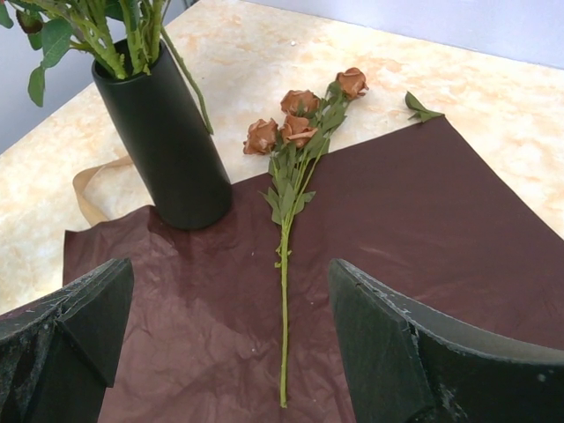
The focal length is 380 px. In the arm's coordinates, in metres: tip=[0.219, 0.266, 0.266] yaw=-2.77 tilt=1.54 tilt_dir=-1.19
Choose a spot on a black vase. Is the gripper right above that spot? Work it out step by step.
Black vase: at (150, 103)
Where the gripper would land: (282, 404)
Error right in the picture ≈ -0.084 m
Error up in the picture ≈ 0.206 m
Picture right, in the arm's axes = (cos(yaw), sin(yaw)) = (cos(-2.77), sin(-2.77)) = (-0.932, -0.363)
Picture up, in the arm's axes = (-sin(yaw), cos(yaw)) = (0.363, -0.932)
Move = error right × picture right + error up × picture up = -0.084 × (-0.932, -0.363) + 0.206 × (0.363, -0.932) = (0.153, -0.162) m
Target = tip + move = (0.219, 0.266) + (0.153, -0.162) = (0.372, 0.104) m
Length of the move = √(0.153² + (-0.162)²) = 0.223 m
Lined up (within 0.02 m)? 0.223 ≥ 0.02, so no
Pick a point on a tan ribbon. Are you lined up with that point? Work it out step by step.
Tan ribbon: at (92, 213)
Where the gripper would land: (282, 404)
Error right in the picture ≈ -0.238 m
Error up in the picture ≈ 0.246 m
Picture right, in the arm's axes = (cos(yaw), sin(yaw)) = (cos(-2.77), sin(-2.77)) = (-0.932, -0.363)
Picture up, in the arm's axes = (-sin(yaw), cos(yaw)) = (0.363, -0.932)
Move = error right × picture right + error up × picture up = -0.238 × (-0.932, -0.363) + 0.246 × (0.363, -0.932) = (0.311, -0.143) m
Target = tip + move = (0.219, 0.266) + (0.311, -0.143) = (0.530, 0.123) m
Length of the move = √(0.311² + (-0.143)²) = 0.342 m
Lined up (within 0.02 m)? 0.342 ≥ 0.02, so no
